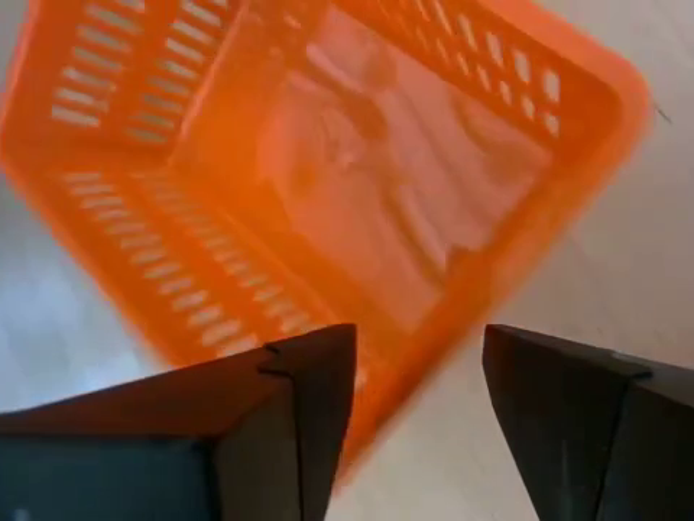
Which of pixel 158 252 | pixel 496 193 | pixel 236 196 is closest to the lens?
pixel 496 193

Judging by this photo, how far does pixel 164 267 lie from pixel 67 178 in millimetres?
46

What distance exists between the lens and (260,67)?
6.56 inches

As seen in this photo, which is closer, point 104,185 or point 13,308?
point 104,185

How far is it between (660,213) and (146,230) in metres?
0.15

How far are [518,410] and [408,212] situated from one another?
0.07 m

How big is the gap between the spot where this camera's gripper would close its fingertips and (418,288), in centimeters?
3.8

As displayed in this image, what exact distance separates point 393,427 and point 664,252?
0.10m

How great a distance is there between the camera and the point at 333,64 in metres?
0.15

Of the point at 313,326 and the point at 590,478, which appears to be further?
the point at 313,326

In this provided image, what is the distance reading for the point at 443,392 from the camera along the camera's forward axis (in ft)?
0.47

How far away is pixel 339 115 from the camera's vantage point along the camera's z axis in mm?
153

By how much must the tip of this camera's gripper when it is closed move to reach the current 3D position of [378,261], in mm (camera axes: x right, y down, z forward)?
(-8, -20, 42)

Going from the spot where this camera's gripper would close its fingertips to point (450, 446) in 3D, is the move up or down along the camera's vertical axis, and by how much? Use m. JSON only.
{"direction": "down", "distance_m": 0.038}

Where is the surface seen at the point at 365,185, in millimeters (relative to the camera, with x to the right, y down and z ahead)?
(6, -24, 150)

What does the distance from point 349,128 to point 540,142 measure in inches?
2.35

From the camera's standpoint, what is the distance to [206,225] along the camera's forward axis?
0.560ft

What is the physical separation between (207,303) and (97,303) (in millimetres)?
113

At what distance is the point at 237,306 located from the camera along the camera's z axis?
0.15 meters

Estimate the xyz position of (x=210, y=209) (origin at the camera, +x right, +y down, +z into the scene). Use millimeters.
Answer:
(-50, -19, 178)

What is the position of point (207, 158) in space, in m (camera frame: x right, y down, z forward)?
(-0.053, -0.039, 0.182)

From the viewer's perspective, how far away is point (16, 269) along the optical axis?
0.26 m

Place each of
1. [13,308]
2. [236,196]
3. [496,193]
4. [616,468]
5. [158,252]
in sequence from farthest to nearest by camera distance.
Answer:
[13,308] > [236,196] > [158,252] > [496,193] > [616,468]

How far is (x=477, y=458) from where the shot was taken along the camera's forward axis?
14.0 cm

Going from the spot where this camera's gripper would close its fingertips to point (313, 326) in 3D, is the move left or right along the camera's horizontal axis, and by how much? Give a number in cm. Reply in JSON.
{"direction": "left", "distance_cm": 2.9}

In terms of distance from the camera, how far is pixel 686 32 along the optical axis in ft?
0.34

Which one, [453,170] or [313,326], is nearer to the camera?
[453,170]
